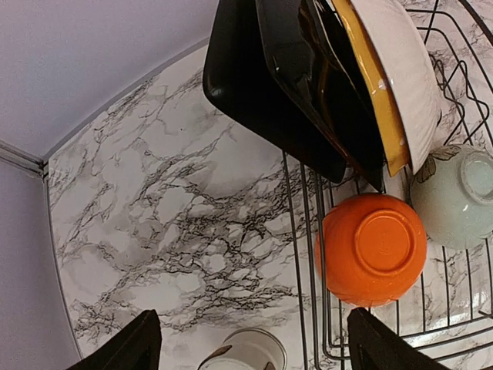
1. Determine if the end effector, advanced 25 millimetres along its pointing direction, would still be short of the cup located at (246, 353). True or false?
True
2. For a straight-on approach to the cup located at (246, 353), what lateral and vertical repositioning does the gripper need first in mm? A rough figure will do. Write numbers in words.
Five millimetres left / one hundred twenty-eight millimetres down
